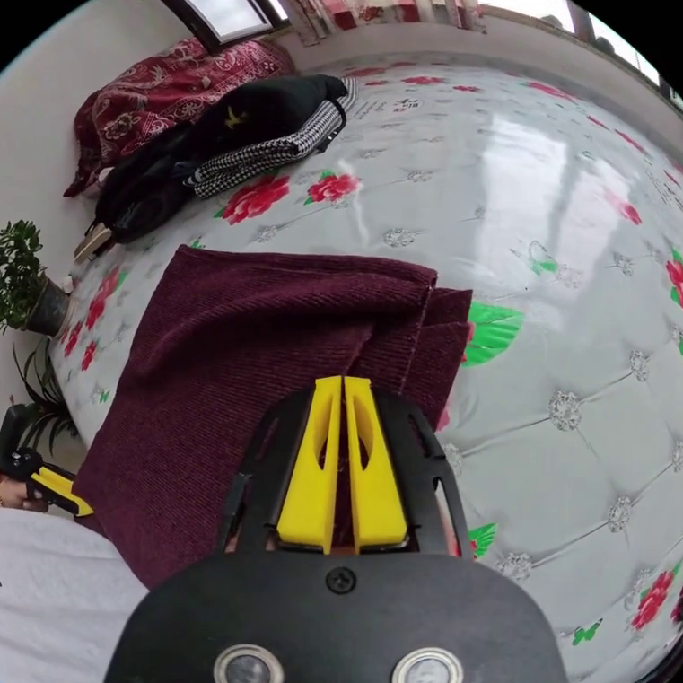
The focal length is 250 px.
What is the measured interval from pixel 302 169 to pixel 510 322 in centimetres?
44.6

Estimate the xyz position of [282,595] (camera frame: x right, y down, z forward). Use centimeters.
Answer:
(-1.2, 5.1, 3.3)

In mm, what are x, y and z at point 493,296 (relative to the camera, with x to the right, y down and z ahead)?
(149, -49, 225)

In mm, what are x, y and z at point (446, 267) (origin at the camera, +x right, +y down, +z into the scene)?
(110, -81, 253)

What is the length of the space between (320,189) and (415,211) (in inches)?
6.66

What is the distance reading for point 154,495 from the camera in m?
0.210

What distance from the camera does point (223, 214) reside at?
449mm

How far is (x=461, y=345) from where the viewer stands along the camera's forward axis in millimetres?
190

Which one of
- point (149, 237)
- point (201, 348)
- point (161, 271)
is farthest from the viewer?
point (149, 237)

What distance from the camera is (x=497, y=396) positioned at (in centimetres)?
18.6

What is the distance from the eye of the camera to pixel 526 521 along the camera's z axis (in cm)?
13.5

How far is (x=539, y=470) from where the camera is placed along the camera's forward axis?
15.0 centimetres

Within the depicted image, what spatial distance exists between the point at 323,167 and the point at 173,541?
0.600 meters

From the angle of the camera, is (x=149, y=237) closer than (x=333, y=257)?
No

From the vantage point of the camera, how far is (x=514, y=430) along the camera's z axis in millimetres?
170

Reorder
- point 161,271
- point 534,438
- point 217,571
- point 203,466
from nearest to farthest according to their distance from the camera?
point 217,571 < point 534,438 < point 203,466 < point 161,271

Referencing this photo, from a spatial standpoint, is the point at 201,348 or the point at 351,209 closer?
the point at 201,348

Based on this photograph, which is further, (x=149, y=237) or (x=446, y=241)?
(x=149, y=237)

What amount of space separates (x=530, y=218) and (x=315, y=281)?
286mm

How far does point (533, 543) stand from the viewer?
12.4 cm

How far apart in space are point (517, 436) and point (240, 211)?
53.3cm

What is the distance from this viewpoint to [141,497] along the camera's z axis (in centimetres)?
20.9

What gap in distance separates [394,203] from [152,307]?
1.248 ft
